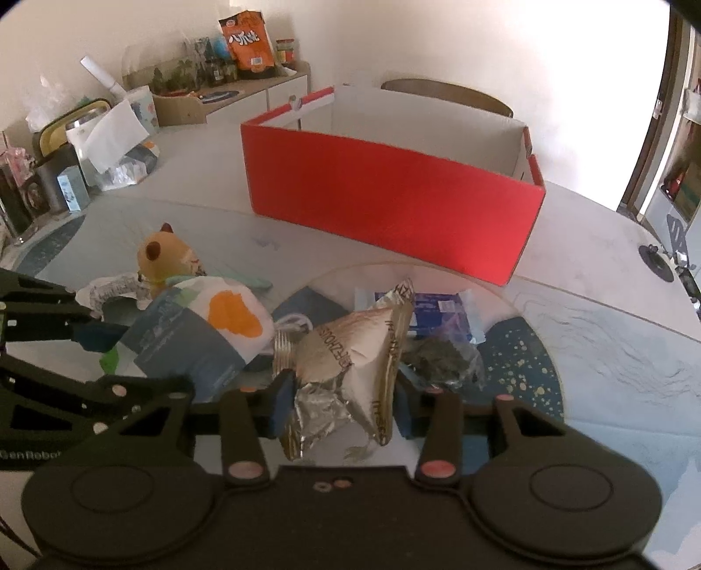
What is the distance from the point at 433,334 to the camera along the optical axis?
8.97 inches

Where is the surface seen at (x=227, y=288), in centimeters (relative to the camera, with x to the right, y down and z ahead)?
(-6.7, -0.6, 18.0)

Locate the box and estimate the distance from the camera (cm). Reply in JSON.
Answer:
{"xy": [394, 211], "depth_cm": 27.4}

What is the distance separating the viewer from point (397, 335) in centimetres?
14.6

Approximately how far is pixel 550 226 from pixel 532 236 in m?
0.052

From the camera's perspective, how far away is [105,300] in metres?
0.244

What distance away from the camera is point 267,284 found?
0.909 ft

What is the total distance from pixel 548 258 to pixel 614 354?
134 millimetres

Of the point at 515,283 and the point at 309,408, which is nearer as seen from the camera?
the point at 309,408

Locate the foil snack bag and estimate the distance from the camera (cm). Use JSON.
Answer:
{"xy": [350, 359], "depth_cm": 13.4}

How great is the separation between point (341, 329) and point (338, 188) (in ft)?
0.568

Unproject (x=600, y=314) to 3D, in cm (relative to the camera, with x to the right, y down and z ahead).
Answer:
(26.6, 1.5, 26.1)

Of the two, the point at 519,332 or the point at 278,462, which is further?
the point at 519,332

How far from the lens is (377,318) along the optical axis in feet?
0.505

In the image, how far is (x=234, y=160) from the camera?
457 millimetres

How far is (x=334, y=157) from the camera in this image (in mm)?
257

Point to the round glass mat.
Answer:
(525, 350)

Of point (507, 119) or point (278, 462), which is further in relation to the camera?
point (507, 119)

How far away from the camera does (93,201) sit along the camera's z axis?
0.403m

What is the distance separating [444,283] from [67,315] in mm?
286
